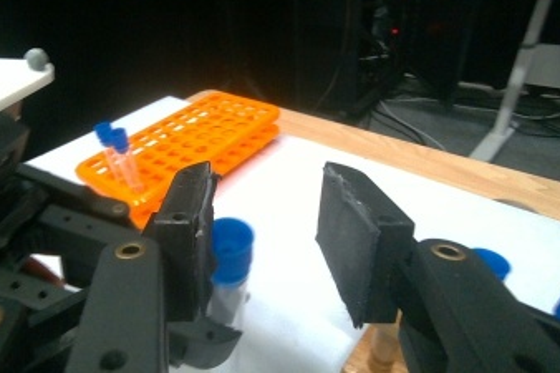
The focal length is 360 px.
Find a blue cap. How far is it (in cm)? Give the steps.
Pixel: (232, 234)
Endpoints: (232, 219), (232, 285)
Span in the image = 285 - 219 = 66 px
Physical span ~ 2.2 cm
Distance from the camera = focal length * physical span / span in the image = 360 * 2.2 / 66 = 12.0 cm
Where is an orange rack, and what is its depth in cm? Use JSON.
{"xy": [221, 128], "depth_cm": 44.9}
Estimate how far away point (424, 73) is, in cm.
175.8
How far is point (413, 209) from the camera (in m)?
0.356
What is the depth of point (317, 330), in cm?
26.5
